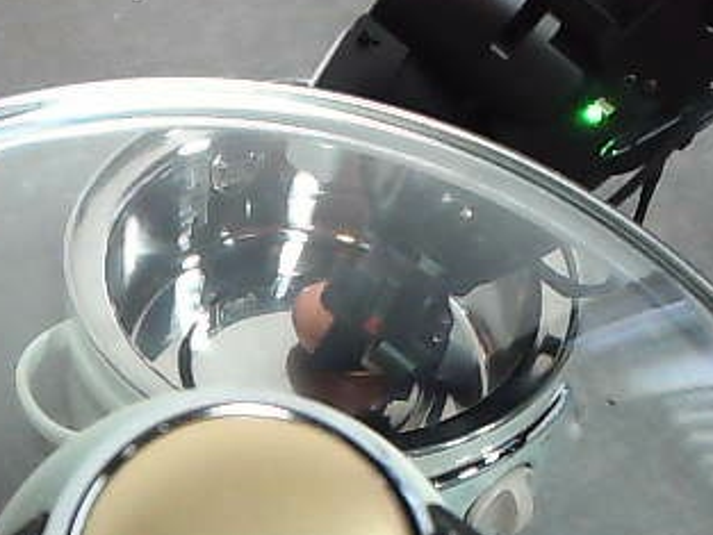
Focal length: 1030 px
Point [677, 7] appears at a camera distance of 0.34 m.
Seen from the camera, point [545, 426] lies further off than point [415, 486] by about 0.34 m.
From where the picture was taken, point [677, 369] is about 0.21 m away.
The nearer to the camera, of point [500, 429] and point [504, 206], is point [504, 206].
